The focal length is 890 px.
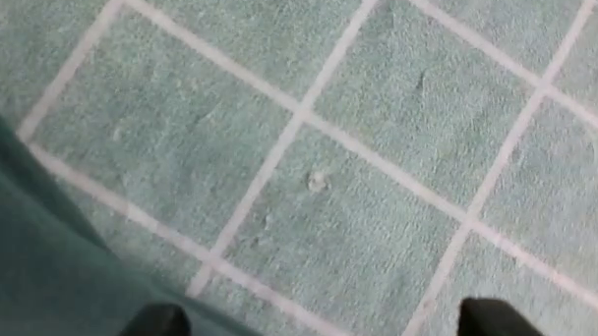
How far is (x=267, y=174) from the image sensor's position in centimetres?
18.8

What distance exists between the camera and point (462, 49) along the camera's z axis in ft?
0.668

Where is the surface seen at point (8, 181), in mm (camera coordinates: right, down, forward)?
(-55, 2, 171)

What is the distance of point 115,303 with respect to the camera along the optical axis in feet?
0.571

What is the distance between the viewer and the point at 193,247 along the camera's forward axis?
18.2 cm

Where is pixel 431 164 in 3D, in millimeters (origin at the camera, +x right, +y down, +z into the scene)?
(30, -1, 199)

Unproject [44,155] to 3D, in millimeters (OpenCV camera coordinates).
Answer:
(-50, -2, 176)

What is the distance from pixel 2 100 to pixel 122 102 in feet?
0.075

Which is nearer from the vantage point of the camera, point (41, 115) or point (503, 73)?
point (41, 115)

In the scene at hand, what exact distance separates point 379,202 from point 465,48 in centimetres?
4.2

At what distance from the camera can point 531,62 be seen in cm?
20.8

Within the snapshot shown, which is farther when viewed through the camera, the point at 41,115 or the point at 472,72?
the point at 472,72

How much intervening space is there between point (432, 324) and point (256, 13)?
0.255 feet

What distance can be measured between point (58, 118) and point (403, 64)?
7.6cm

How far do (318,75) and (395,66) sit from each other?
18mm

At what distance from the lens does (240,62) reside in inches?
7.41

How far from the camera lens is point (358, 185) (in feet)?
0.635

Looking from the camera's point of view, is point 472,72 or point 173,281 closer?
point 173,281

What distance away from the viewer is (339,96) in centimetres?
19.4

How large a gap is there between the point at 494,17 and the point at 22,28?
0.344 feet

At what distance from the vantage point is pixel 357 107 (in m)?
0.195
